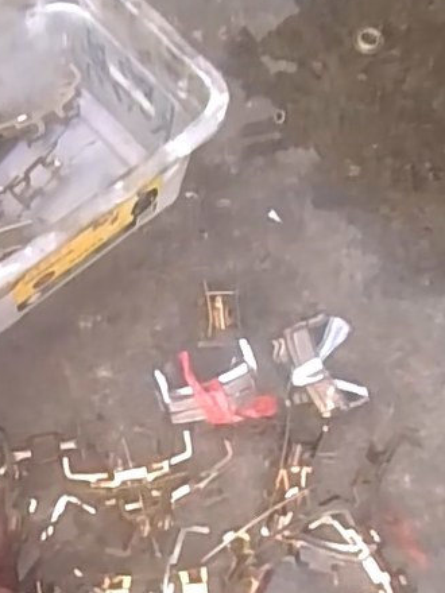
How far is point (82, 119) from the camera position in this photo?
47.5 cm

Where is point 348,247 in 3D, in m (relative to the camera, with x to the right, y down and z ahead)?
(0.076, -0.031, 0.470)

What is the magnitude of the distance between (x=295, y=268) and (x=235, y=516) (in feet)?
0.48

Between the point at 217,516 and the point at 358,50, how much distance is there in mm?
321

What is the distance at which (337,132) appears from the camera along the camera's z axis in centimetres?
49.9

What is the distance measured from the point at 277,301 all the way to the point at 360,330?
2.01 inches

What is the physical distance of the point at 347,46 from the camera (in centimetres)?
52.2

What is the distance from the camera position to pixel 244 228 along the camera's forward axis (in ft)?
1.52

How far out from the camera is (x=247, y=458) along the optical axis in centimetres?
42.2

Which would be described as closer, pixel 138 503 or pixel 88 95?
pixel 138 503

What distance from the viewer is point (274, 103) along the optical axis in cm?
49.8

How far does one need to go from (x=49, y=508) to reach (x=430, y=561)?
0.20 meters

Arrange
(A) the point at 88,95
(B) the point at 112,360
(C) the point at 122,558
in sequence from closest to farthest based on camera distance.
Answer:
(C) the point at 122,558, (B) the point at 112,360, (A) the point at 88,95

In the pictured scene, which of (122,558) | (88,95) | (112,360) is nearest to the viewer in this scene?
(122,558)

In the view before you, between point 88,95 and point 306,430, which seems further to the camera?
point 88,95

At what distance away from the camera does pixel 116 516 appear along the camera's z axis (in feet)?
1.29

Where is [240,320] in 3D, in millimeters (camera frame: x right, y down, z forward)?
(10, 13, 445)

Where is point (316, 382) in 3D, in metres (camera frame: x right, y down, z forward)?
(0.051, 0.046, 0.430)

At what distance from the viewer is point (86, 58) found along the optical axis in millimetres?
451

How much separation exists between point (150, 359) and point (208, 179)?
0.398 feet

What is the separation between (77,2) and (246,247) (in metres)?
0.17

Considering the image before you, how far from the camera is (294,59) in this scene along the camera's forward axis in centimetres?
51.1
